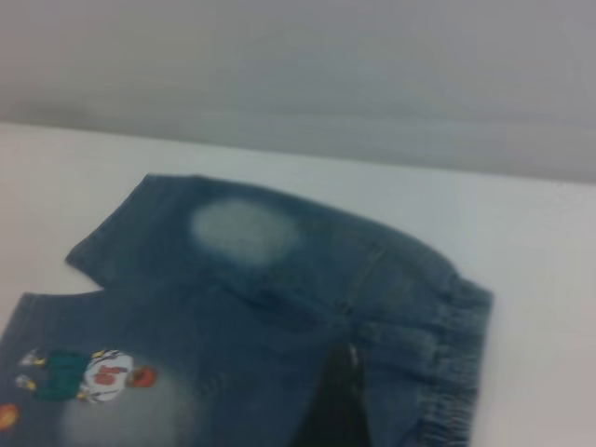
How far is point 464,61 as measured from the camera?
739 millimetres

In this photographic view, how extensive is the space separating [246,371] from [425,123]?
460mm

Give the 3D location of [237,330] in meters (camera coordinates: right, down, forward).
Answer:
(-0.059, 0.105, 0.586)

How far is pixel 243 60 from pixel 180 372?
47.7 cm

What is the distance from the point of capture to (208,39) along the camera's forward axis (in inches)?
32.49

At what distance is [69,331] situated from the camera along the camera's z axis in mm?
622

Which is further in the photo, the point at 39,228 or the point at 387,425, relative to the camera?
the point at 39,228

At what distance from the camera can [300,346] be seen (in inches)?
21.82

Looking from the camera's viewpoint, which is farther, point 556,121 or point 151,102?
point 151,102

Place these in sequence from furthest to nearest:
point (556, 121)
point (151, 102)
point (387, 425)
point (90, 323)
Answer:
point (151, 102)
point (556, 121)
point (90, 323)
point (387, 425)

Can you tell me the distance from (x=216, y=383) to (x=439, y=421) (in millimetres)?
207

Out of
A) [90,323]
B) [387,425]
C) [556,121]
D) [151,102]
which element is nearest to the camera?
[387,425]

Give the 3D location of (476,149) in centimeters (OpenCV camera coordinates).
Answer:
(26.1, -11.4, 81.5)

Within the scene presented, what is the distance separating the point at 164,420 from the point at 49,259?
314mm

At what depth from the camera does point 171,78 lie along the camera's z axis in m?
0.896

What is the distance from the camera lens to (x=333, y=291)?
2.015 feet

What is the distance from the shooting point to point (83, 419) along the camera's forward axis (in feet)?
1.776

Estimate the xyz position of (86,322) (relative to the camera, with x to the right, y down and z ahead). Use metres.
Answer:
(-0.228, 0.103, 0.626)

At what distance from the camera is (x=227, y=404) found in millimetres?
529

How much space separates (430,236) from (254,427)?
1.051 ft

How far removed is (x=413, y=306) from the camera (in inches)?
23.09

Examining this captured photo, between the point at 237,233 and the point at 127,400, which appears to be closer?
the point at 127,400

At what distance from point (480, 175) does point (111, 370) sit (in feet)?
1.693
